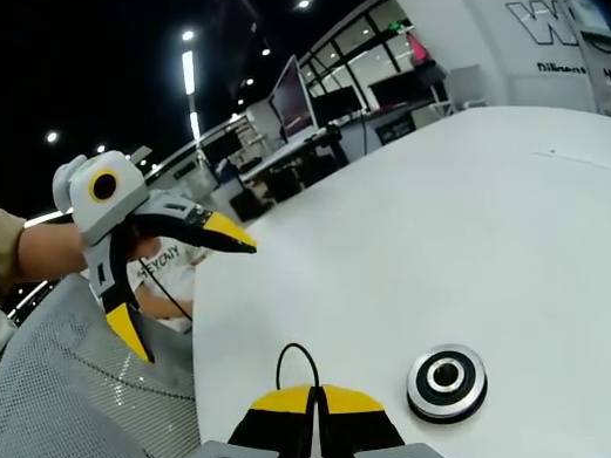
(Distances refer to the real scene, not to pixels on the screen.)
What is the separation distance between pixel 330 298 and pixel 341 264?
1.93 inches

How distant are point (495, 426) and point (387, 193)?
0.33 meters

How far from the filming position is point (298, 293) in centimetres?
24.6

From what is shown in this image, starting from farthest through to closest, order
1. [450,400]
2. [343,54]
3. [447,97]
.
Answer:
1. [343,54]
2. [447,97]
3. [450,400]

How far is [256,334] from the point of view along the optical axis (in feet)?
0.72

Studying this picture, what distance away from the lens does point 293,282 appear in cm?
26.7

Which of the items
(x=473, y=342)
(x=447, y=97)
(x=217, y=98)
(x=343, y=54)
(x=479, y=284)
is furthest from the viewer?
(x=217, y=98)

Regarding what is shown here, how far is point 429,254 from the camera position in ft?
0.66

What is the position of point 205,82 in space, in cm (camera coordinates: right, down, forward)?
(-141.1, -212.4, 287.4)

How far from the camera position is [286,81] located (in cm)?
67.8

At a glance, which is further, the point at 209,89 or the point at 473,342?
the point at 209,89

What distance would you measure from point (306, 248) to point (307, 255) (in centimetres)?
2.0

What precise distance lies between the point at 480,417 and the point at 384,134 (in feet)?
6.39

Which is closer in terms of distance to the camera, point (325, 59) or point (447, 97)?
point (447, 97)

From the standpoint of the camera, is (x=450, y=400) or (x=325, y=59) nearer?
(x=450, y=400)

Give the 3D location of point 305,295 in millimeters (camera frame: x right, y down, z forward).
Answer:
(0, 65, 236)

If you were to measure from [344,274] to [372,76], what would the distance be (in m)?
3.51

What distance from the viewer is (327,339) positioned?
175 millimetres

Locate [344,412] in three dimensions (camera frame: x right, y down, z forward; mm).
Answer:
(13, 63, 67)

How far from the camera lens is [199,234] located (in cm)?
18.6

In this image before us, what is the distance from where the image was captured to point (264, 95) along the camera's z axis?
13.342ft

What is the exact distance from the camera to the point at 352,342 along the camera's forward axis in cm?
16.2

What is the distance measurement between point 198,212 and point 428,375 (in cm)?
19.9
